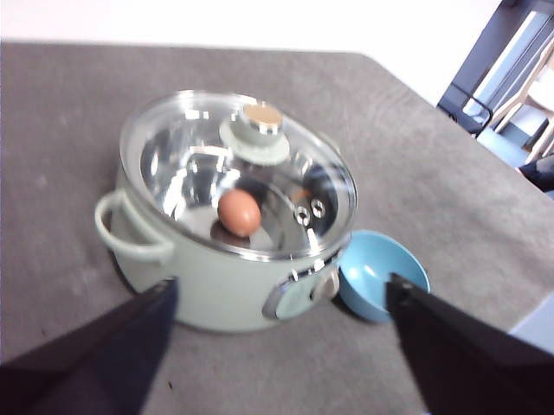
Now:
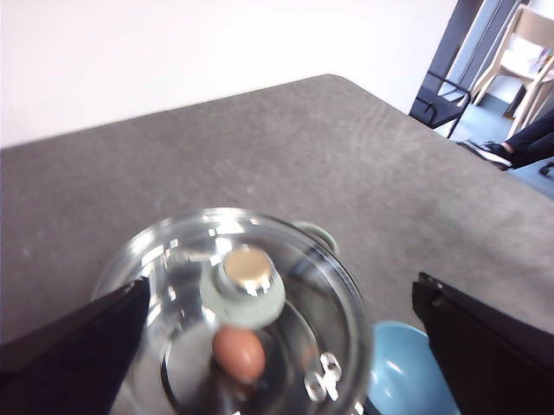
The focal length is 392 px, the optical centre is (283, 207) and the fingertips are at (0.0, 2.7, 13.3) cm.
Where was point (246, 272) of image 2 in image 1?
[261, 119]
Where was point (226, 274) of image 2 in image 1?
[244, 115]
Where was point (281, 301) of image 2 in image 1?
[285, 154]
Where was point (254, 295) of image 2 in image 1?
[264, 134]
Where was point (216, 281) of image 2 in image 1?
[235, 126]
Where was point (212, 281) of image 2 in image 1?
[231, 129]
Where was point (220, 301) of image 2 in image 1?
[235, 142]
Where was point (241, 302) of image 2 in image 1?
[253, 144]
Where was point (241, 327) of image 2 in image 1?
[248, 166]
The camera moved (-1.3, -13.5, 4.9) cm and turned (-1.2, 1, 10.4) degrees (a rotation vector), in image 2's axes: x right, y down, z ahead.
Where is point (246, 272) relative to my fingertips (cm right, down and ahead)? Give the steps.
In image 1: (261, 119)
Lens distortion: small
Without the rotation = (261, 119) rotated by (1.2, -1, -10.4) degrees = (238, 116)
Shift in y = 116 - 272 = -156 px
Pixels from centre = 116 - 207 = -91 px
Depth = (focal length * move down - pixels from centre * move ahead) / shift = (392 * (-13.5) - (-91) * 4.9) / (-156) = (-5292 - (-445.9)) / (-156) = -4846.1 / (-156) = 31.1 cm
Right of the camera = (x - centre x) * depth / focal length = (246 - 283) * 31.1 / 392 = -2.9 cm
Down from the camera = (y - centre y) * depth / focal length = (272 - 207) * 31.1 / 392 = 5.2 cm
From the fingertips = (right, down, depth) - fingertips = (-2.9, 5.2, 31.1) - (0.0, 2.7, 13.3) = (-2.9, 2.5, 17.8) cm
Between the fingers? no
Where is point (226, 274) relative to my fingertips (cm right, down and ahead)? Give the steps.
In image 1: (244, 115)
Lens distortion: small
Without the rotation = (244, 115) rotated by (1.2, -1, -10.4) degrees = (220, 115)
Shift in y = 115 - 274 = -159 px
Pixels from centre = 115 - 207 = -92 px
Depth = (focal length * move down - pixels from centre * move ahead) / shift = (392 * (-13.5) - (-92) * 4.9) / (-159) = (-5292 - (-450.8)) / (-159) = -4841.2 / (-159) = 30.4 cm
Right of the camera = (x - centre x) * depth / focal length = (226 - 283) * 30.4 / 392 = -4.4 cm
Down from the camera = (y - centre y) * depth / focal length = (274 - 207) * 30.4 / 392 = 5.2 cm
From the fingertips = (right, down, depth) - fingertips = (-4.4, 5.2, 30.4) - (0.0, 2.7, 13.3) = (-4.4, 2.5, 17.1) cm
Between the fingers? no
